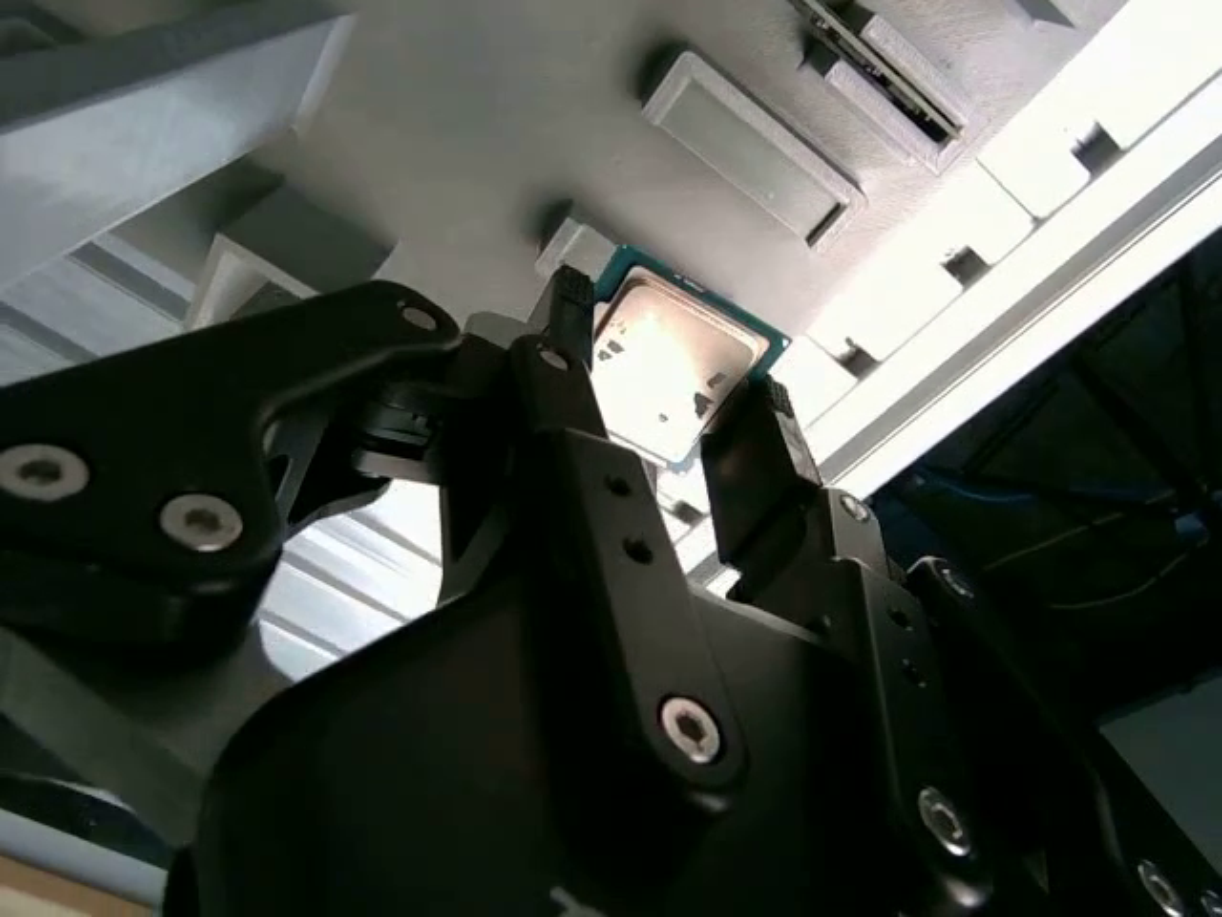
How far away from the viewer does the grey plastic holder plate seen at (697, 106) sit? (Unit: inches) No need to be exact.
The grey plastic holder plate seen at (697, 106) sits about 7 in away.
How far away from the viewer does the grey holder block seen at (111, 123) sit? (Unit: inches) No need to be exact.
The grey holder block seen at (111, 123) sits about 4 in away.
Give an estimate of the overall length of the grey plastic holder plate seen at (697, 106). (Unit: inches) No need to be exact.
close to 2 in
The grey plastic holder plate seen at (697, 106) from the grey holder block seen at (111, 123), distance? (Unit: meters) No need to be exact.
That's roughly 0.12 m.
